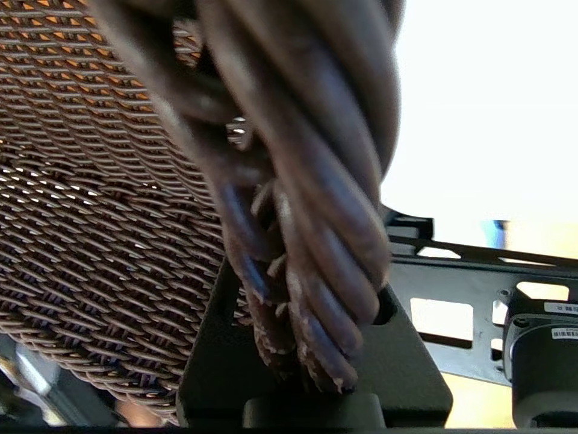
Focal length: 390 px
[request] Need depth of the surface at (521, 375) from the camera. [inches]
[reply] Estimated at 12 in.
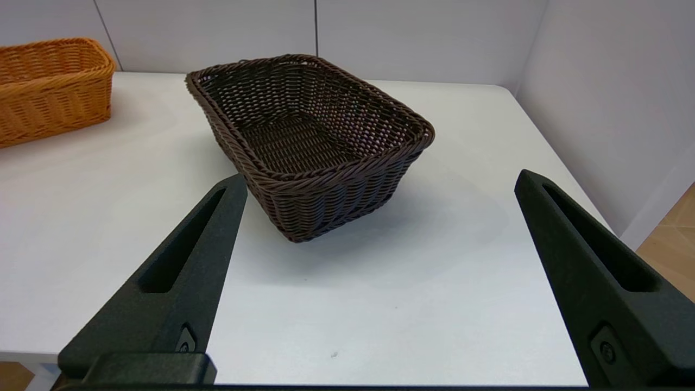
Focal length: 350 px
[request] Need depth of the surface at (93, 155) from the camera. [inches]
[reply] Estimated at 20 in.
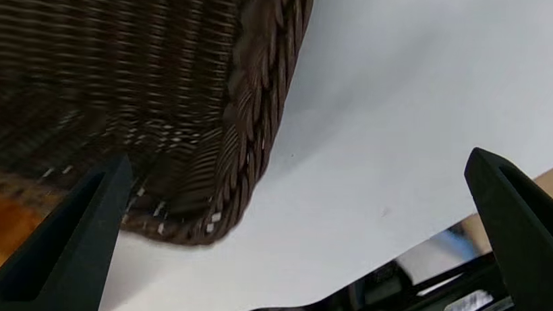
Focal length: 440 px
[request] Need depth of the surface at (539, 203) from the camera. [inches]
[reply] Estimated at 4 in.
